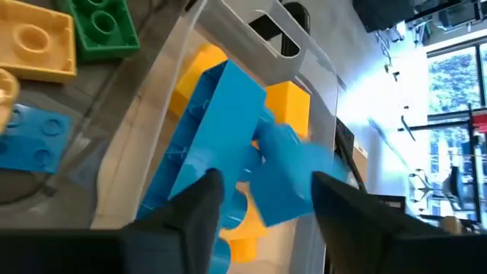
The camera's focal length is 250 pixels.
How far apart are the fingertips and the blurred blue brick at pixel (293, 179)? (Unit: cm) 3.9
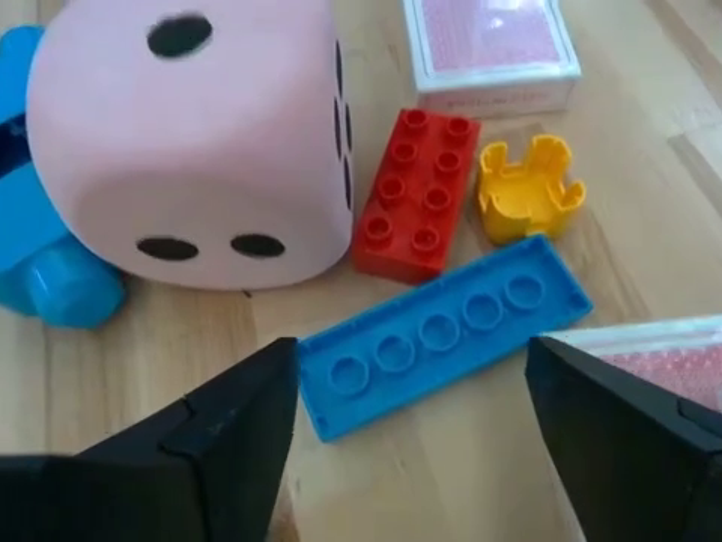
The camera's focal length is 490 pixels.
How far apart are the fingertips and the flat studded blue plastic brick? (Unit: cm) 5.0
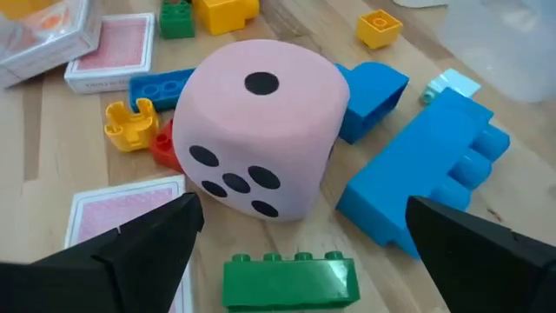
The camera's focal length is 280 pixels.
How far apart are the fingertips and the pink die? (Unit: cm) 3.7
